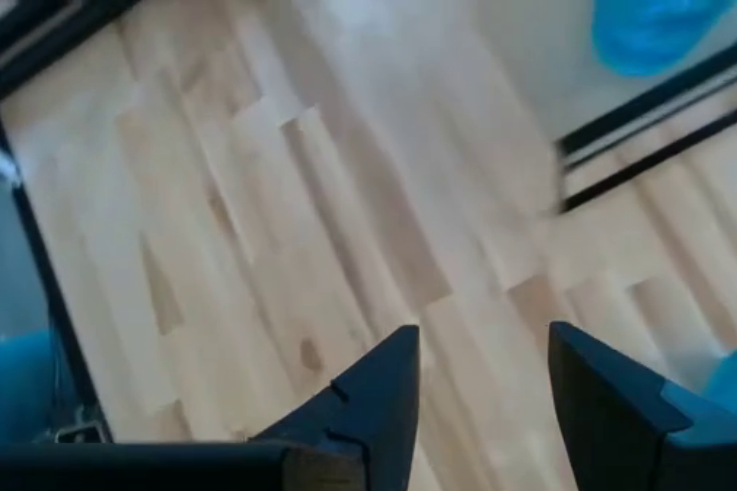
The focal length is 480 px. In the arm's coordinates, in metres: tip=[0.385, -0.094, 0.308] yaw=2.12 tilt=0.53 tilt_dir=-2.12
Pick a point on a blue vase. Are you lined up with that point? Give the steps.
Blue vase: pixel (650, 31)
Where the gripper would land: (544, 321)
Gap right in the picture ~ 0.058 m
Gap up in the picture ~ 0.132 m
Picture right, in the arm's axes = (cos(yaw), sin(yaw)) = (cos(2.12), sin(2.12)) = (-0.522, 0.853)
Picture up, in the arm's axes = (-sin(yaw), cos(yaw)) = (-0.853, -0.522)
Move = gap right * picture right + gap up * picture up = 0.058 * (-0.522, 0.853) + 0.132 * (-0.853, -0.522) = (-0.143, -0.019) m
Goal = tip + move = (0.385, -0.094) + (-0.143, -0.019) = (0.242, -0.113) m
Length of the move = sqrt((-0.143)**2 + (-0.019)**2) = 0.144 m
Lined up (within 0.02 m)? 0.144 >= 0.02, so no
